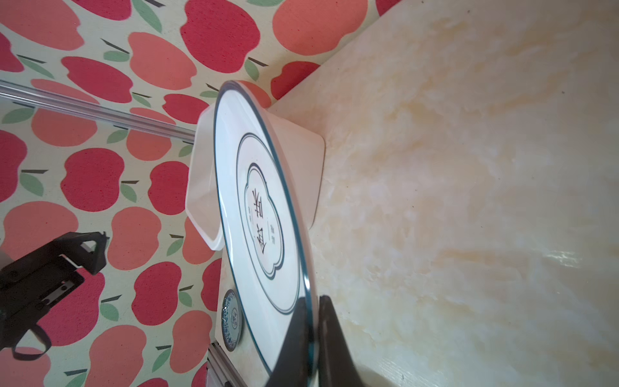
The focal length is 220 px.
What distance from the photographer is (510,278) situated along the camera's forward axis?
0.649 feet

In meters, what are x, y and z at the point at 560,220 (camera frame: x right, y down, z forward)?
(0.204, 0.028, 0.179)

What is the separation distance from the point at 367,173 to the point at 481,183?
0.146 meters

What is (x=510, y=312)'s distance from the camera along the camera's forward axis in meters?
0.194

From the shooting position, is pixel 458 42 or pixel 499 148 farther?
pixel 458 42

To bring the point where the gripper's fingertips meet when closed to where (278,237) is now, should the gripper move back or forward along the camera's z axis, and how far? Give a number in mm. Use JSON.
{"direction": "forward", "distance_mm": 46}

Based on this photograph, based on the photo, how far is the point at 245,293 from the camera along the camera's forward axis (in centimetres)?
19.8

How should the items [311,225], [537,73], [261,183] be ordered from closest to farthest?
[261,183], [537,73], [311,225]

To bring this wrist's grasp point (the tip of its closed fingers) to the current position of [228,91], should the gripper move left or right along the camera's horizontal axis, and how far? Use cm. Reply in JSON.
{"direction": "left", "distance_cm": 5.3}

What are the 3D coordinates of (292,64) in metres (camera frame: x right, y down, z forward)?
(-0.047, -0.257, 0.494)

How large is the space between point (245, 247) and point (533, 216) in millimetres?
260

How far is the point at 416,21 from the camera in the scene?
0.303m

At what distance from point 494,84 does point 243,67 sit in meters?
0.480

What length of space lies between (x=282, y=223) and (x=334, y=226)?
0.259 meters

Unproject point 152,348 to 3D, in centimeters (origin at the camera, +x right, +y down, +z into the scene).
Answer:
(-52.5, 49.8, 70.3)

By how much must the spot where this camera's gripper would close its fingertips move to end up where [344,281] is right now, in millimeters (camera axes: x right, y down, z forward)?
(52, 93, 251)

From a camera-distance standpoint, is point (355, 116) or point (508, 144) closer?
point (508, 144)

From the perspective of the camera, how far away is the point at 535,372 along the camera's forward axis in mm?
179

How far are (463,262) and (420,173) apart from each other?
0.103 meters

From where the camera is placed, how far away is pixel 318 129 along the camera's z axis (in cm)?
44.9

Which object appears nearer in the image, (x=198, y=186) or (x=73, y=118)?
(x=198, y=186)

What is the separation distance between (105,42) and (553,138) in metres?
0.738

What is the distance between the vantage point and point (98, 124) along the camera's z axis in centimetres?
68.8

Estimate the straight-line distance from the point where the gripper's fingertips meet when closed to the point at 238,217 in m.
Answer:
0.134

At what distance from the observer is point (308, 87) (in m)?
0.497

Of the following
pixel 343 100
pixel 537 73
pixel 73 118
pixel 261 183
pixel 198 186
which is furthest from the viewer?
pixel 73 118

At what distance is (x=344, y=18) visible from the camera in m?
0.380
